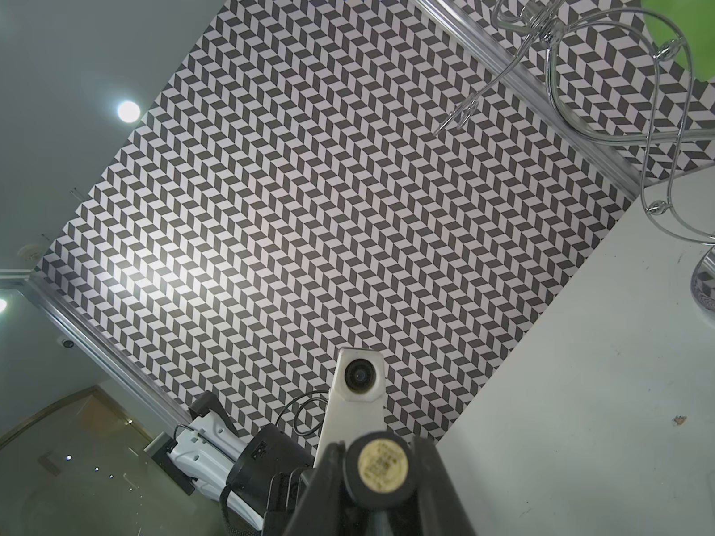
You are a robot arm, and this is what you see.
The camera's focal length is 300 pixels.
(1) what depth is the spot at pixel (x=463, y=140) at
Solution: Approx. 63.5 cm.
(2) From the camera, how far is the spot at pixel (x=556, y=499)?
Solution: Approx. 30.5 cm.
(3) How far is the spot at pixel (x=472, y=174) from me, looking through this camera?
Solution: Approx. 63.5 cm.
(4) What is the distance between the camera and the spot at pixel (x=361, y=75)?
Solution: Approx. 64.2 cm.
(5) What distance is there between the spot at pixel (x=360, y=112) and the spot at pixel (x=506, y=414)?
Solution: Approx. 59.4 cm.
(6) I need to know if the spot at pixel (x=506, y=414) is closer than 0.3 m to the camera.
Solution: No.
